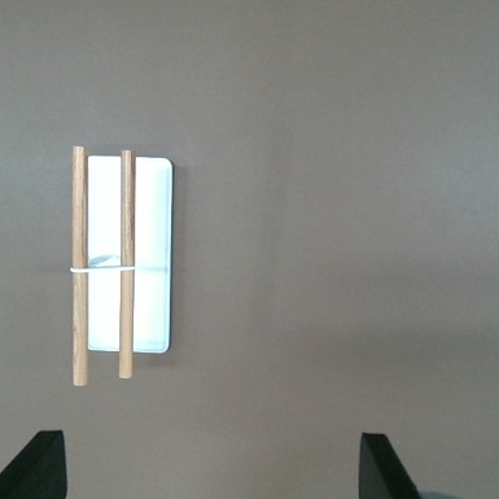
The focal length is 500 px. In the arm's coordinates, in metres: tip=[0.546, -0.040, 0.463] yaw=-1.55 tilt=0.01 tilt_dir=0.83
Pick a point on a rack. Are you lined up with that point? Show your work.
Rack: pixel (127, 263)
Going straight down, the gripper lands at: (240, 294)
Error right in the picture ≈ -0.116 m
Error up in the picture ≈ 0.047 m
Picture right, in the arm's axes = (cos(yaw), sin(yaw)) = (cos(-1.55), sin(-1.55)) = (0.021, -1.000)
Picture up, in the arm's axes = (-sin(yaw), cos(yaw)) = (1.000, 0.021)
Move = error right * picture right + error up * picture up = -0.116 * (0.021, -1.000) + 0.047 * (1.000, 0.021) = (0.045, 0.117) m
New position = tip + move = (0.546, -0.040) + (0.045, 0.117) = (0.591, 0.077) m
Distance to move = sqrt(0.045^2 + 0.117^2) = 0.125 m
Lined up (within 0.02 m)? 0.125 >= 0.02, so no
